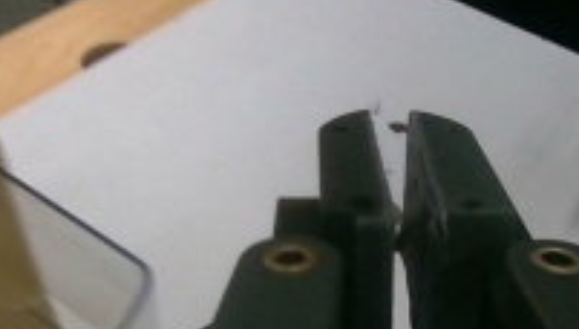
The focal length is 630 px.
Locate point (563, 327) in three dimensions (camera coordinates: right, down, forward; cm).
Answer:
(2.9, 1.7, 6.3)

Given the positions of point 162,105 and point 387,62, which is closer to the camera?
point 162,105

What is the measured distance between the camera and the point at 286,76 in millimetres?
477

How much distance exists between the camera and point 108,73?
462 mm

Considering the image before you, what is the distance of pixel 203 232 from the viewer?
1.187 ft

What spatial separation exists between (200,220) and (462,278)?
0.966ft

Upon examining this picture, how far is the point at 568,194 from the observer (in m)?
0.408

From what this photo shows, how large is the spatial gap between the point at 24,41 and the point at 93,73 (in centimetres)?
8.4

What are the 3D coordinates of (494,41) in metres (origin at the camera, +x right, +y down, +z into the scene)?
(0.178, -0.106, 0.539)

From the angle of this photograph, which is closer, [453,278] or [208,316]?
[453,278]

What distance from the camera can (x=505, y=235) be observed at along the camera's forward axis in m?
0.082

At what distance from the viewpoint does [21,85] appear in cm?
46.5

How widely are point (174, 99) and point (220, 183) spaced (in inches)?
3.42

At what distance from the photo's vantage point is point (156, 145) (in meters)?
0.411

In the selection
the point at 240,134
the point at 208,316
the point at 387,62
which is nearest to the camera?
the point at 208,316

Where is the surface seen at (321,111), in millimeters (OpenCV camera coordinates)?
(24, -37, 452)

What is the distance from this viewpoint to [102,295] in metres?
0.176

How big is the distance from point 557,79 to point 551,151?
95 mm

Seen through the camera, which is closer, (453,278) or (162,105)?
(453,278)

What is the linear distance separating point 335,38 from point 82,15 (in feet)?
0.683

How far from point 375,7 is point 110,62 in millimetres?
236

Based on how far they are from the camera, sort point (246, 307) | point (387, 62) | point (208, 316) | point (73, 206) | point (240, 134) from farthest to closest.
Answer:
1. point (387, 62)
2. point (240, 134)
3. point (73, 206)
4. point (208, 316)
5. point (246, 307)

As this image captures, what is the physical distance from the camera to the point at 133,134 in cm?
41.7
